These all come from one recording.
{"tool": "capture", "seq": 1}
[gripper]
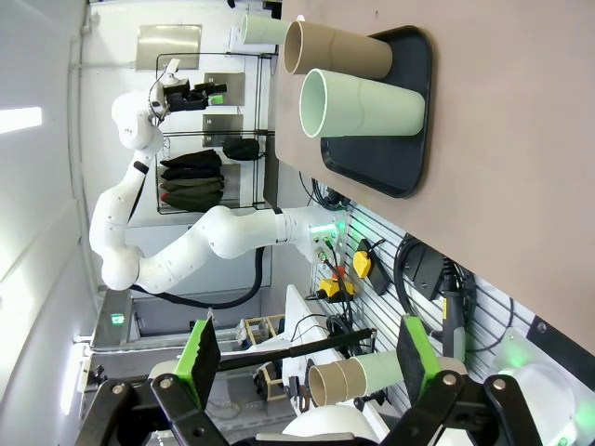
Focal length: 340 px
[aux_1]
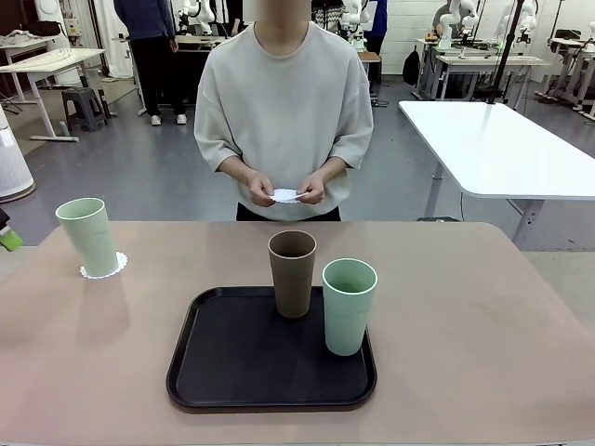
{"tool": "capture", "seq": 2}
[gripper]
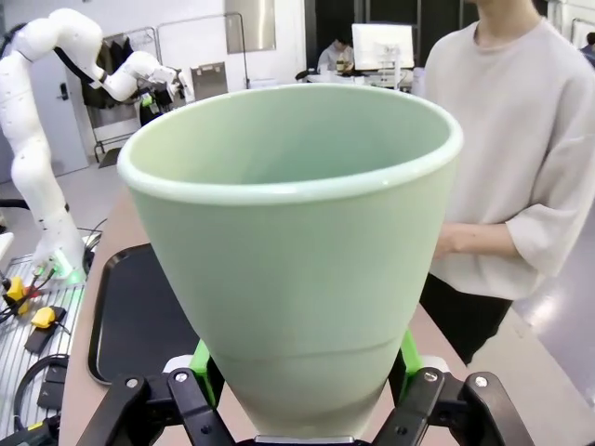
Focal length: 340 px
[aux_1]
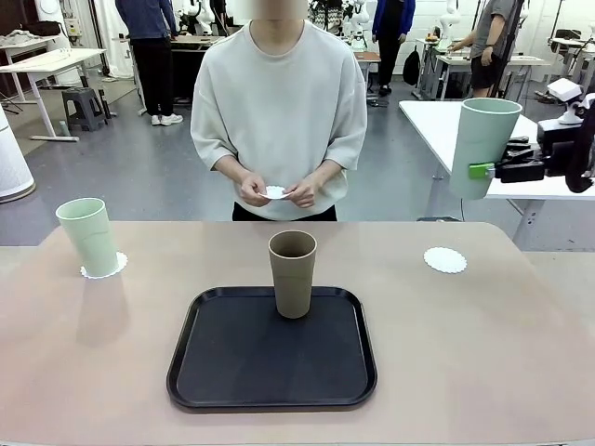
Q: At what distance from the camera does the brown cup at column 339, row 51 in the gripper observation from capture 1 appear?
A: about 0.4 m
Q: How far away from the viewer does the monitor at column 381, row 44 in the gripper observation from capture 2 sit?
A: about 2.6 m
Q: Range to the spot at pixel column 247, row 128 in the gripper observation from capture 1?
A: about 4.2 m
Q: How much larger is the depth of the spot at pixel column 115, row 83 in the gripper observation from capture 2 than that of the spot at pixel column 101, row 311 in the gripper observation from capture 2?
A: about 0.4 m
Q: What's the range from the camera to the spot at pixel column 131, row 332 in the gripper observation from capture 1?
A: about 4.3 m
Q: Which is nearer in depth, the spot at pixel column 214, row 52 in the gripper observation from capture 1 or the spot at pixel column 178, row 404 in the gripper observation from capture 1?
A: the spot at pixel column 178, row 404 in the gripper observation from capture 1
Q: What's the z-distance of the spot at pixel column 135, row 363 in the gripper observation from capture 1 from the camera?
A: about 3.3 m
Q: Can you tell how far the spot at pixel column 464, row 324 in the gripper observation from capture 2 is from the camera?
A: about 0.7 m
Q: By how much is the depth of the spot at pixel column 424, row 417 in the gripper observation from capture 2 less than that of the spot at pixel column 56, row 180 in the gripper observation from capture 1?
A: 2.9 m
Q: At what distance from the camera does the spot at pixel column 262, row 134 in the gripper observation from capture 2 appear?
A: about 0.1 m
